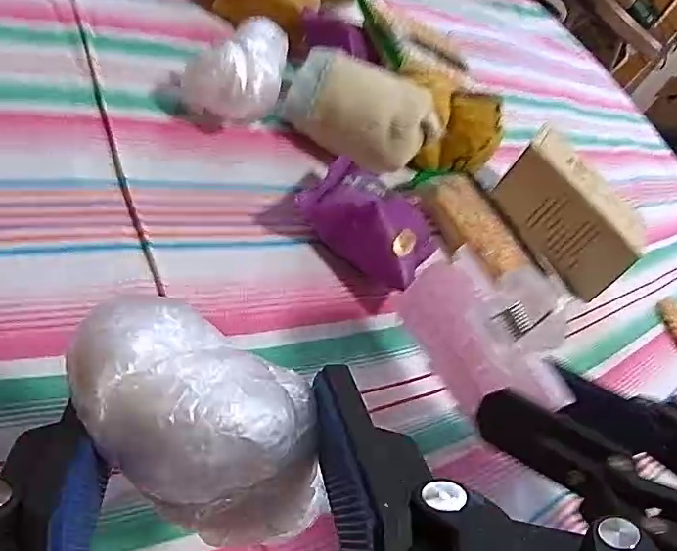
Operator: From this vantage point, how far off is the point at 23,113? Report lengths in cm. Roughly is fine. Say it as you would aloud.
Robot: twenty-two centimetres
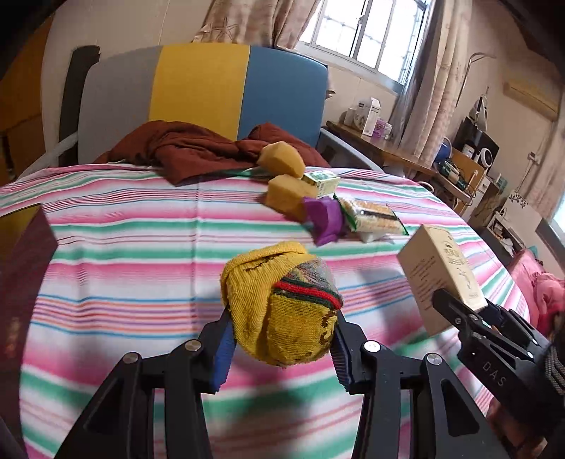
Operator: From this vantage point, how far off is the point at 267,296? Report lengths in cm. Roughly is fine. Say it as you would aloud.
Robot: ten centimetres
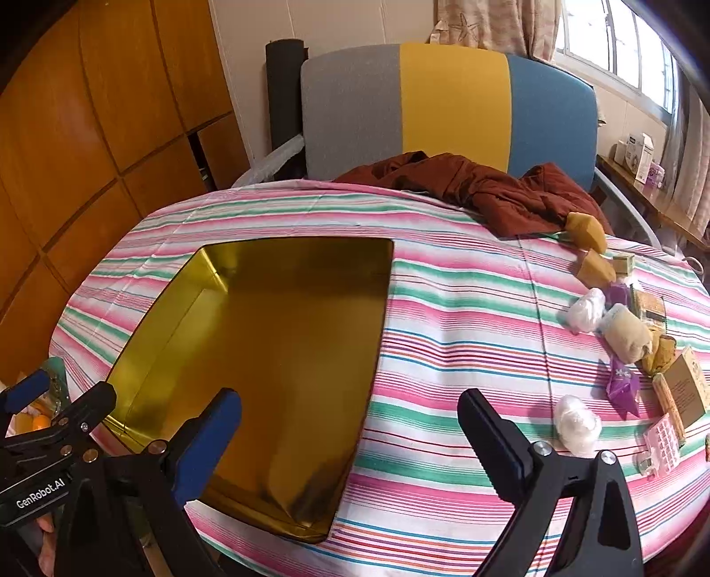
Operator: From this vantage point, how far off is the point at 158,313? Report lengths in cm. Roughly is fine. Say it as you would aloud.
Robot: twenty-eight centimetres
